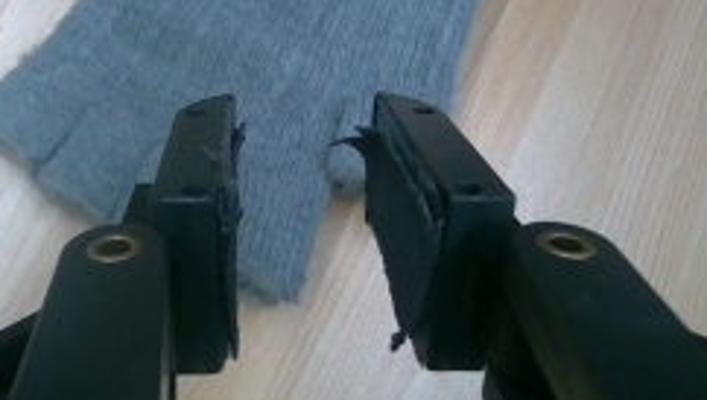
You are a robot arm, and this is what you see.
What's the depth to the surface at 650,33, in cm?

about 22.0 cm

Please report the distance between the lens and the surface at 562,310. Measure in cm.

about 6.8 cm

What depth would a depth sensor at the camera report for the surface at 150,252, in cm?

about 7.2 cm

How far is the surface at 45,197 from me, looking through this camera, in cm?

about 16.1 cm

farther from camera: the surface at 197,296 or the surface at 489,89?

the surface at 489,89

